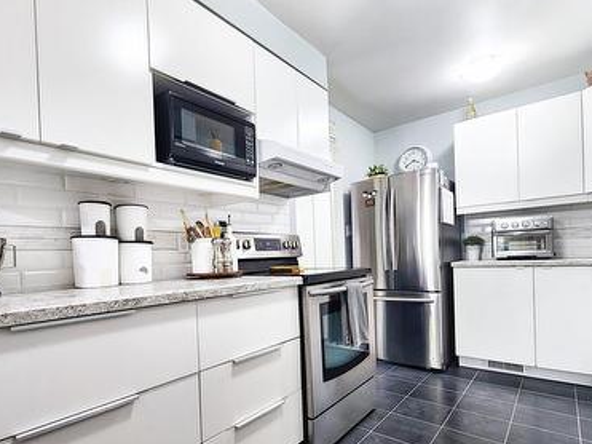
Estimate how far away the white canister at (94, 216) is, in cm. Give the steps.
Opposite edges: (94, 200), (94, 236)
True size: about 14.9 cm
Apparent size = 236 - 200 = 36 px
Focal length: about 320 px
Distance = focal length * true size / apparent size = 320 * 14.9 / 36 = 132.4 cm
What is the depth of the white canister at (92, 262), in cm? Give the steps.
Opposite edges: (95, 236), (95, 288)
True size: about 20.6 cm
Apparent size = 288 - 236 = 52 px
Distance = focal length * true size / apparent size = 320 * 20.6 / 52 = 126.8 cm
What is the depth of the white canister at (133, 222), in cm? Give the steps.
Opposite edges: (131, 203), (131, 241)
True size: about 17.7 cm
Apparent size = 241 - 203 = 38 px
Distance = focal length * true size / apparent size = 320 * 17.7 / 38 = 149.1 cm
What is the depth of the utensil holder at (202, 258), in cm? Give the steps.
Opposite edges: (201, 238), (201, 274)
True size: about 19.1 cm
Apparent size = 274 - 238 = 36 px
Distance = focal length * true size / apparent size = 320 * 19.1 / 36 = 169.8 cm
